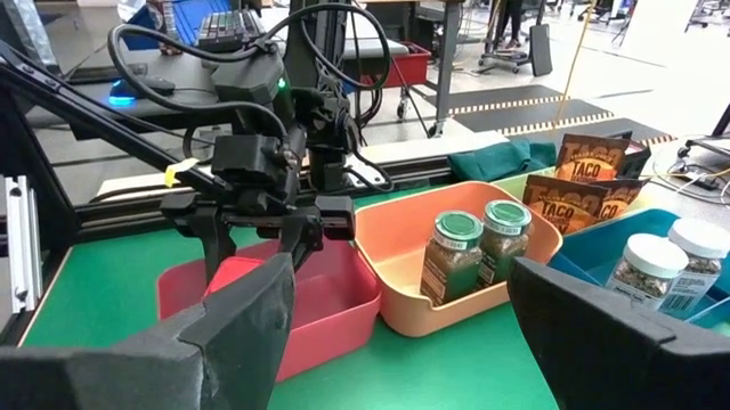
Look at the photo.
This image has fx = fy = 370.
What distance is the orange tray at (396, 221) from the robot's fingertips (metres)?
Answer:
About 0.33 m from the orange tray at (396, 221).
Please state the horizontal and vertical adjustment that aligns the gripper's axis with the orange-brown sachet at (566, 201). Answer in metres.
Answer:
You'd move 0.21 m right and 0.08 m down.
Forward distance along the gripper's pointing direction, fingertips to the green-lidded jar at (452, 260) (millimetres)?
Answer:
208 mm or so.
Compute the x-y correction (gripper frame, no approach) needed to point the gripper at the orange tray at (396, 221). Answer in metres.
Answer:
It's 0.02 m right and 0.11 m down in the gripper's frame.
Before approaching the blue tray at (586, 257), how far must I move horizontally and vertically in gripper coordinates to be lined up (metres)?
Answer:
Aligning the claw with the blue tray at (586, 257) in the gripper frame takes 0.24 m right and 0.15 m down.
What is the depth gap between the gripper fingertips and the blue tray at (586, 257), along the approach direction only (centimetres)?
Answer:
29 cm along the approach axis.
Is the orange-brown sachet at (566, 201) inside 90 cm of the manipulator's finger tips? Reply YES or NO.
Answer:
YES.
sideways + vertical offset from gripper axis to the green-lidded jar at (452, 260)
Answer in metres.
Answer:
You'd move 0.07 m right and 0.11 m down.
